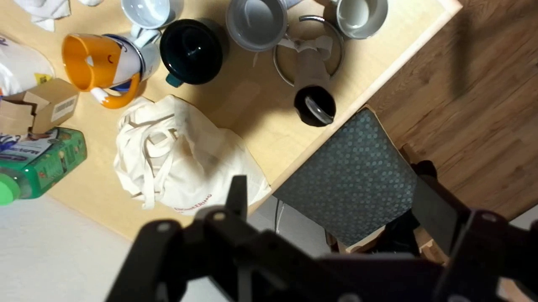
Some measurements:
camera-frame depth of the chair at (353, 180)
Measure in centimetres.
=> The chair at (353, 180) sits 103.4cm from the camera.
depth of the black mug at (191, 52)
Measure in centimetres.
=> The black mug at (191, 52) sits 53.5cm from the camera.
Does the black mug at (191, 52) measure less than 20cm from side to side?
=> Yes
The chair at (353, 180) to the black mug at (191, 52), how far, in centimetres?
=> As the crow flies, the chair at (353, 180) to the black mug at (191, 52) is 70.3cm.
